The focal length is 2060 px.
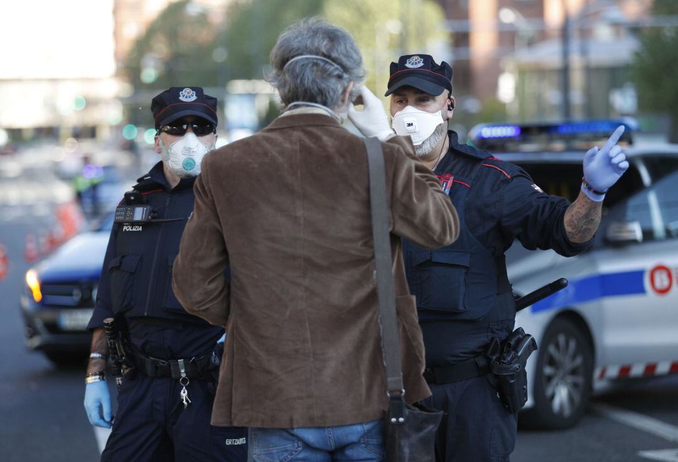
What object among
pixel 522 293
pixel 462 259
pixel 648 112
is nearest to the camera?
pixel 462 259

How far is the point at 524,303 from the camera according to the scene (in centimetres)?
737

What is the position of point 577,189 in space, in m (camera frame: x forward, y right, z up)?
(15.73, 1.82, 0.32)

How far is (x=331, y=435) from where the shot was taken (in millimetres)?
5359

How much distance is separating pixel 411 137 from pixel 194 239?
1.97 meters

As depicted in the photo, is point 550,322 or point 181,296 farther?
point 550,322

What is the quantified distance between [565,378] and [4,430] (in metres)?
4.05

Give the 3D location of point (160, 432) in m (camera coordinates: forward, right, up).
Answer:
(7.20, -0.63, -0.71)

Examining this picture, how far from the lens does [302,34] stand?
5.49m

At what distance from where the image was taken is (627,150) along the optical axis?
45.7 feet

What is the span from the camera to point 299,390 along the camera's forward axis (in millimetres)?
5277

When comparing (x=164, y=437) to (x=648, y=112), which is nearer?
(x=164, y=437)

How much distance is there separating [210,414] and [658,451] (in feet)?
18.6

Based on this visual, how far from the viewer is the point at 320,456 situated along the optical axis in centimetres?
546

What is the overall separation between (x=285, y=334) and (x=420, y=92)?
2.31 meters

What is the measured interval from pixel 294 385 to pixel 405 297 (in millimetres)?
386

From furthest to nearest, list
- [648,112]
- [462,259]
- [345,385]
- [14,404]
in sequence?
[648,112]
[14,404]
[462,259]
[345,385]

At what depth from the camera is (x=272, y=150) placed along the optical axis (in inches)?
210

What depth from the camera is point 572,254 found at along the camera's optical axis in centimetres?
673

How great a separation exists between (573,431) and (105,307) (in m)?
6.26

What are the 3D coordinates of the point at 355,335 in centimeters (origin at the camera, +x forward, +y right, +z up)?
(528, 4, -27)

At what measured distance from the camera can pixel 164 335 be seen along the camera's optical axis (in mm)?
7234

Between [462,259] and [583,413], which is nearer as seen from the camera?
[462,259]
